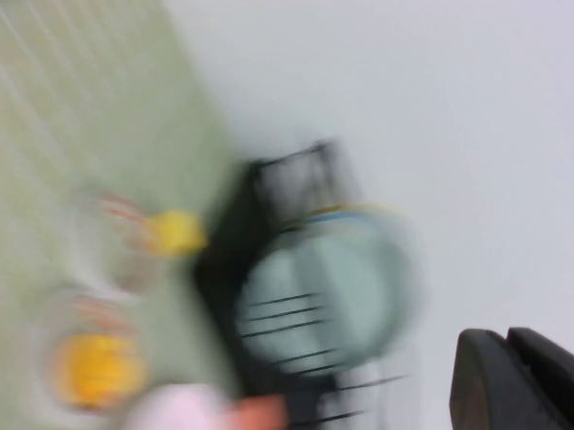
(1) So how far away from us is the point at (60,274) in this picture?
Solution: About 41.1cm
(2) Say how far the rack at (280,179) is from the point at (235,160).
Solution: About 6.9cm
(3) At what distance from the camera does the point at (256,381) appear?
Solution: About 61.7cm
